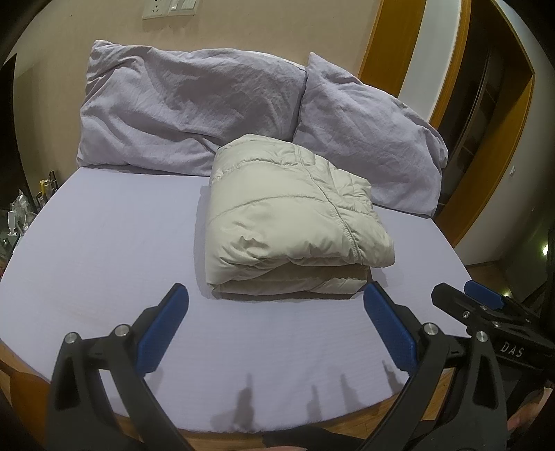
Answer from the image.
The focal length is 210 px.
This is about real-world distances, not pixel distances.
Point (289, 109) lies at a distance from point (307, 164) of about 23.0 centimetres.
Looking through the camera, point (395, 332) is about 7.6 centimetres away.
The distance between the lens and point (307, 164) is 36.8 centimetres.
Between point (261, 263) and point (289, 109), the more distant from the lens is point (289, 109).
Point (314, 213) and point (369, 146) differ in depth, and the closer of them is point (314, 213).
